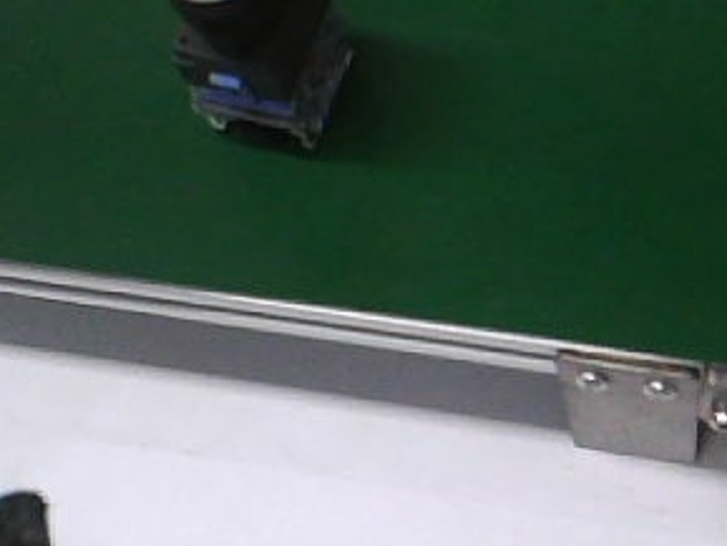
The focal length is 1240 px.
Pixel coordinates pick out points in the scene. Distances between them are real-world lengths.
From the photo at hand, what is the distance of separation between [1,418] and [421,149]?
0.534 ft

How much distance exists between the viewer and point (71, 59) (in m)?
0.346

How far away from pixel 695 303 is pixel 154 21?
6.60 inches

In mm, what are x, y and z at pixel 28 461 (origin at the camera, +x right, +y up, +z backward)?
(-99, -56, -378)

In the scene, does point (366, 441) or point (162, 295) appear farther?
point (366, 441)

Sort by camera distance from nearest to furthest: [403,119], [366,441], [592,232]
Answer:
[592,232]
[403,119]
[366,441]

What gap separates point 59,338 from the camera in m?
0.394

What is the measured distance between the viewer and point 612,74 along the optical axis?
309 mm

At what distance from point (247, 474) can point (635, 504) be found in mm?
110

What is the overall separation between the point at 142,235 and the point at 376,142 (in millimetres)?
64

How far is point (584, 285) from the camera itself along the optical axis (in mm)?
287

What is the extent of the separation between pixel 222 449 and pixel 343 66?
0.392ft

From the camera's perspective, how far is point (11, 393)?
1.277 ft

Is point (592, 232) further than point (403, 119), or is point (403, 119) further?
point (403, 119)

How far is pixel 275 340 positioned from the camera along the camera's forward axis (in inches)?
14.85

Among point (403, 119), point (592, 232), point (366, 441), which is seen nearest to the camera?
point (592, 232)

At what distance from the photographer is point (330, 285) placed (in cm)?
30.0

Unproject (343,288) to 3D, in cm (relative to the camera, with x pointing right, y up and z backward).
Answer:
(-0.5, -0.4, -29.9)

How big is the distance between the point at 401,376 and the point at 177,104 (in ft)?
0.333

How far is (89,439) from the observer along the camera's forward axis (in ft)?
1.236

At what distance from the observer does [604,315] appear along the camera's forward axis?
0.283m

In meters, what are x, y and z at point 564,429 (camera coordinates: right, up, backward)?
(0.057, -0.044, -0.347)
